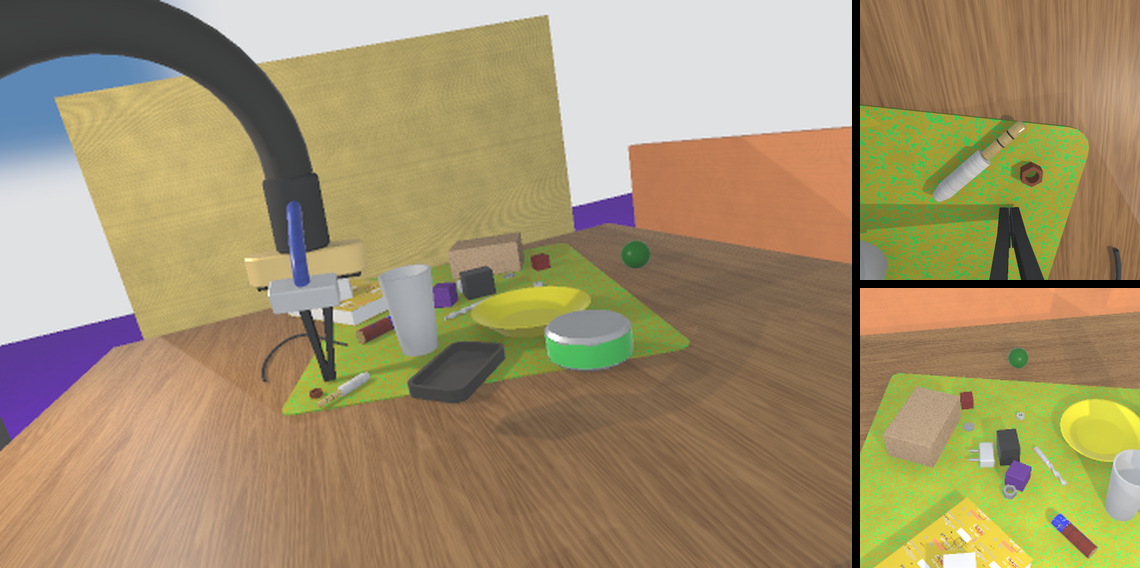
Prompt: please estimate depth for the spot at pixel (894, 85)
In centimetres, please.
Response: 11.8 cm

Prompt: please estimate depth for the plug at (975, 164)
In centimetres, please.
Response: 12.7 cm

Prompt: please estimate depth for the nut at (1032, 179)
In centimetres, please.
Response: 14.5 cm

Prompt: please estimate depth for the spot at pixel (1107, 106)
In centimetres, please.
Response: 13.5 cm

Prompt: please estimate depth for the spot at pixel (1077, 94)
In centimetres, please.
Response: 13.0 cm

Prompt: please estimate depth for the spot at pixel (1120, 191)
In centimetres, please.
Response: 16.2 cm

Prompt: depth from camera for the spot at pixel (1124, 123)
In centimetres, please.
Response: 14.0 cm

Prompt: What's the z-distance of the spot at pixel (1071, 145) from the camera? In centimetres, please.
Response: 14.1 cm

